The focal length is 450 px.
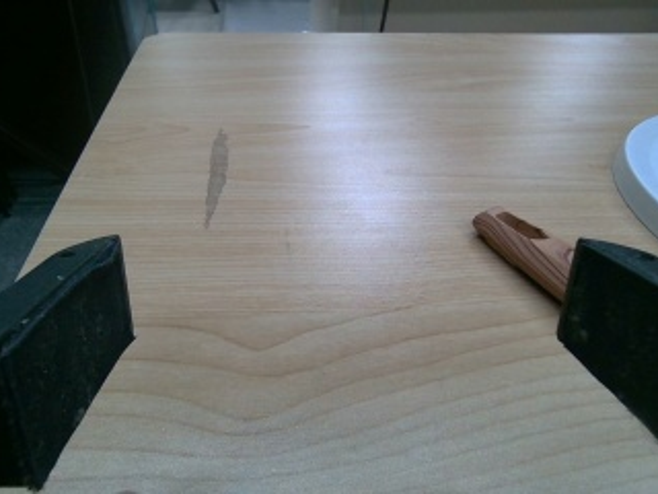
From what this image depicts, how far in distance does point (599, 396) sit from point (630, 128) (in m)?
0.22

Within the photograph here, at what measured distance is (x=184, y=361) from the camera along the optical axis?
0.471ft

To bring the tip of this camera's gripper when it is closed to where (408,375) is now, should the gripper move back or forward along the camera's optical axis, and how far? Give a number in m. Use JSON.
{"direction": "forward", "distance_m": 0.034}

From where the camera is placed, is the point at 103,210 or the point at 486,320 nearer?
the point at 486,320

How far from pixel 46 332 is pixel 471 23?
5.447 ft

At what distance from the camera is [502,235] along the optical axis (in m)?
0.19

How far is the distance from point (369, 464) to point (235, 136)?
195 millimetres

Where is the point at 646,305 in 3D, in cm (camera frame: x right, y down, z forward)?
(5.2, 1.0, 7.7)

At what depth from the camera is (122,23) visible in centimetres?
115.9

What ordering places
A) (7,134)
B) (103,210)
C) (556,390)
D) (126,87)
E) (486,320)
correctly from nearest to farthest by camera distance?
(556,390)
(486,320)
(103,210)
(126,87)
(7,134)

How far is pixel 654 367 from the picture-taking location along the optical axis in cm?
7.5

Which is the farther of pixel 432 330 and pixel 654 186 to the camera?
pixel 654 186

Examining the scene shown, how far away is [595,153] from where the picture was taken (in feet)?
0.88

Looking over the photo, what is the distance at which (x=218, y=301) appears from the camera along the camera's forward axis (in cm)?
16.4

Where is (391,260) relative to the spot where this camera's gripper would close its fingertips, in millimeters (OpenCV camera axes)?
(24, 3, 75)

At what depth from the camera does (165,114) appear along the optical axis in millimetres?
276

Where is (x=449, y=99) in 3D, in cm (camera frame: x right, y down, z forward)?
(8.3, -10.2, 31.5)

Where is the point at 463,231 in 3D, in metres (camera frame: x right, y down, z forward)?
(0.060, -0.007, 0.205)

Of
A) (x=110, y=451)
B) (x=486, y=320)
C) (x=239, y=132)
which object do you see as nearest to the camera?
(x=110, y=451)

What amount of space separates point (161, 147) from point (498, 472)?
22.0cm

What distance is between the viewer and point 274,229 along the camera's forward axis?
0.648ft

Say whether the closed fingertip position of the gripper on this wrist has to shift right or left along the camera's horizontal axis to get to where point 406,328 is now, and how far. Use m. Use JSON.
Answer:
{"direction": "right", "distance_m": 0.025}

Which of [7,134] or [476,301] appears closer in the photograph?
[476,301]

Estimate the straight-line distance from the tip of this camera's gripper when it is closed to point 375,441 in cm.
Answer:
5.7

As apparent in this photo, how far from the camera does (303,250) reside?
0.619ft

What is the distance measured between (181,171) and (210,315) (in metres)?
0.10

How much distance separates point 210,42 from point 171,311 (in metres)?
0.30
